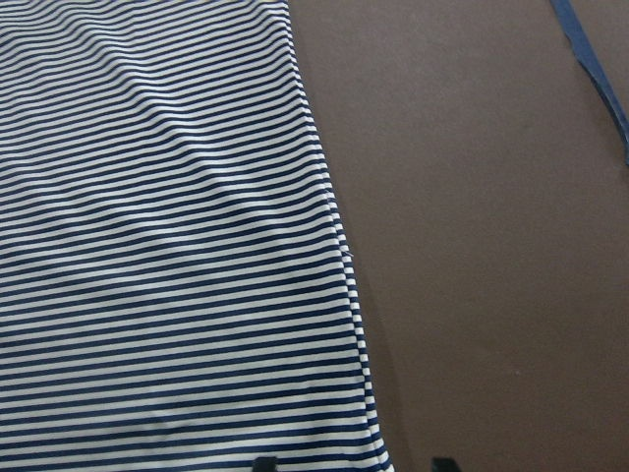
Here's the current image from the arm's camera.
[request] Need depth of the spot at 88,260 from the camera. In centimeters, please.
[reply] 27.2 cm
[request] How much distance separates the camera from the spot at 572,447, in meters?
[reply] 0.200 m
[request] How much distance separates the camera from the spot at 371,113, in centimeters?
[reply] 26.4 cm
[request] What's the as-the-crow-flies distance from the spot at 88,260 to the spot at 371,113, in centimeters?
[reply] 18.9 cm
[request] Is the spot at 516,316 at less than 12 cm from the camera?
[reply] No
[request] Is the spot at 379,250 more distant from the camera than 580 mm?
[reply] No
